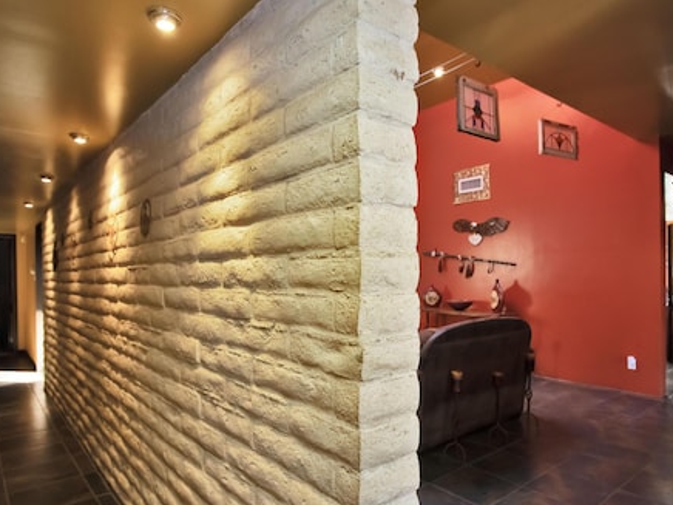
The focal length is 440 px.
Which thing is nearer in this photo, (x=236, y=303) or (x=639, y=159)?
(x=236, y=303)

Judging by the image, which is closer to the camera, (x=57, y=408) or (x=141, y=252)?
(x=141, y=252)

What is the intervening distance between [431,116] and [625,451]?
493cm

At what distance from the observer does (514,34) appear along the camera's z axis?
2250 mm

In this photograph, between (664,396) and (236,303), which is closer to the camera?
(236,303)

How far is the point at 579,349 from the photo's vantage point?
4.71 m

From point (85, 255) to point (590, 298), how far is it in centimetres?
478

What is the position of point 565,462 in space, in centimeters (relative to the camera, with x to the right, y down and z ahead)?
(150, 138, 278)

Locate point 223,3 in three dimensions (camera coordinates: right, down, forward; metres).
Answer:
(-0.35, -0.76, 1.43)

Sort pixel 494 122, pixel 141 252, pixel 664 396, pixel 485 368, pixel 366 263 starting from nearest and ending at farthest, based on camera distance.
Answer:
pixel 366 263, pixel 141 252, pixel 494 122, pixel 485 368, pixel 664 396

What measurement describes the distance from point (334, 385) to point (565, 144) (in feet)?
11.5

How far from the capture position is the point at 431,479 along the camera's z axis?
2.60 metres

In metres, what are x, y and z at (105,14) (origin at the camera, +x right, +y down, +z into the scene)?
(-0.74, -0.76, 1.49)

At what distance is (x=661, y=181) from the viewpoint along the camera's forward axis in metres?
4.20

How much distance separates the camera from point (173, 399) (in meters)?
1.84

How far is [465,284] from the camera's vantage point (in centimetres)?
589

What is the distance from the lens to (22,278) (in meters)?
7.88

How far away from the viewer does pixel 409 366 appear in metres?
1.04

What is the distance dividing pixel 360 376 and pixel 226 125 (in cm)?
100

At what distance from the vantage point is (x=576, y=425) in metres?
3.45

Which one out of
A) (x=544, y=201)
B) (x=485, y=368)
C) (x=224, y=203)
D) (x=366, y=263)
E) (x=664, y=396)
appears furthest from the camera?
(x=544, y=201)

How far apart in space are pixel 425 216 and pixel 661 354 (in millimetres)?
3418

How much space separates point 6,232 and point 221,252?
27.9ft
